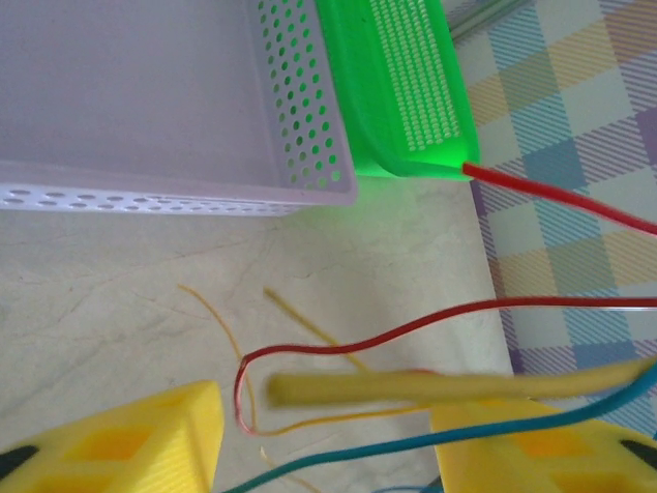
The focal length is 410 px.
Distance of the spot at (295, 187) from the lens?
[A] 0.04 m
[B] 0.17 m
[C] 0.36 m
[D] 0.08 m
C
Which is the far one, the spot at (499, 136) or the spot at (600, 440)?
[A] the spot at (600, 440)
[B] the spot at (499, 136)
B
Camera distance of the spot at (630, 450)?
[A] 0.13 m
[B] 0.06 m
B
